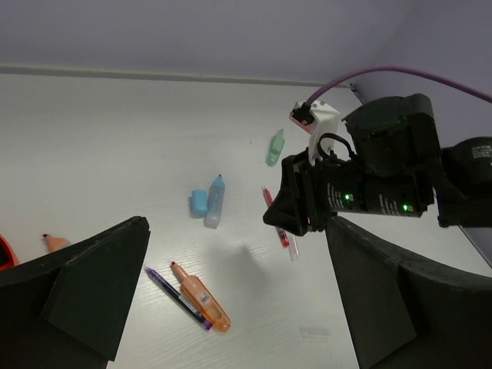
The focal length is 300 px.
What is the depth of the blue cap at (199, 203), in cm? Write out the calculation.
Physical size ~ 4.3 cm
Edges: (199, 190), (199, 216)
Size in the image = 216 - 190 = 26 px
Distance from the camera = focal length * physical size / size in the image = 300 * 4.3 / 26 = 49.6 cm
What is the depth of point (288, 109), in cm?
74.5
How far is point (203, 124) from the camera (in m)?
0.606
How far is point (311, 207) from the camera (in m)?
0.348
